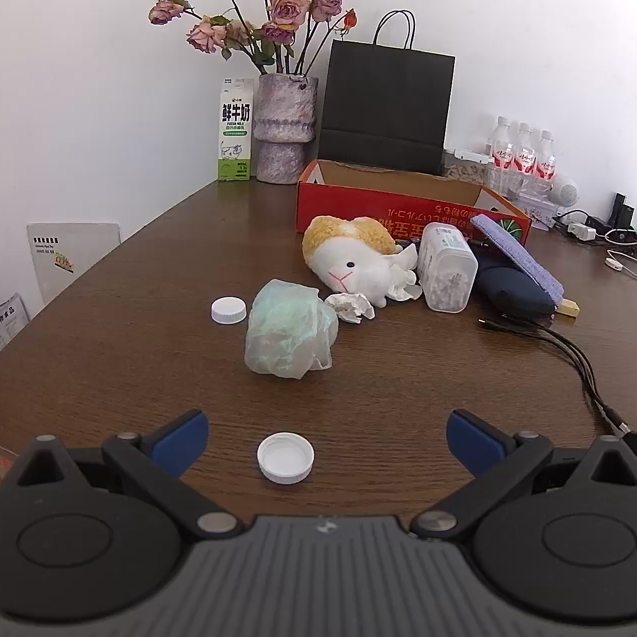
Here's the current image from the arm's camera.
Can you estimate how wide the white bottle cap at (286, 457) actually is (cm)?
approximately 3.0 cm
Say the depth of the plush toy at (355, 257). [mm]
approximately 325 mm
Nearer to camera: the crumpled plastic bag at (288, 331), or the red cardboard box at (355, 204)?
the crumpled plastic bag
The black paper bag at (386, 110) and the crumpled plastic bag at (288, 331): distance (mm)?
approximately 630 mm
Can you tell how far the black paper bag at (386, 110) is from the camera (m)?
approximately 0.662 m
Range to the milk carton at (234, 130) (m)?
approximately 0.712 m
